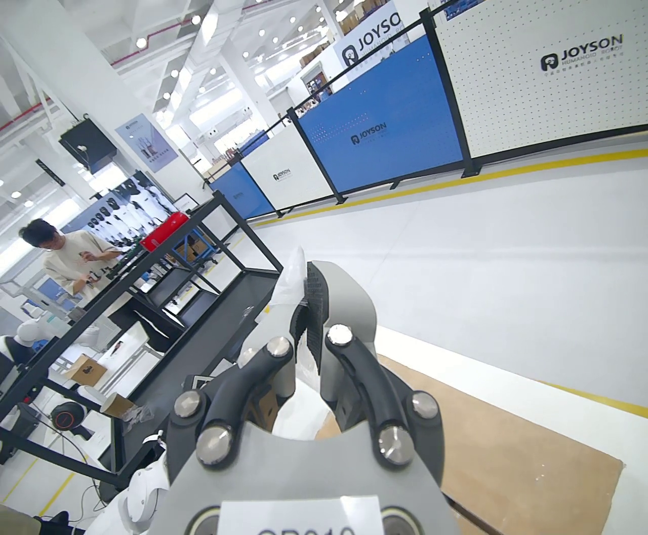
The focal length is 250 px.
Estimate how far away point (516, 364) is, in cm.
92.0
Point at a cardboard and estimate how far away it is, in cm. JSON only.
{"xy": [525, 478], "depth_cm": 22.8}
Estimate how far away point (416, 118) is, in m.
1.870
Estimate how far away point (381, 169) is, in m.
2.349
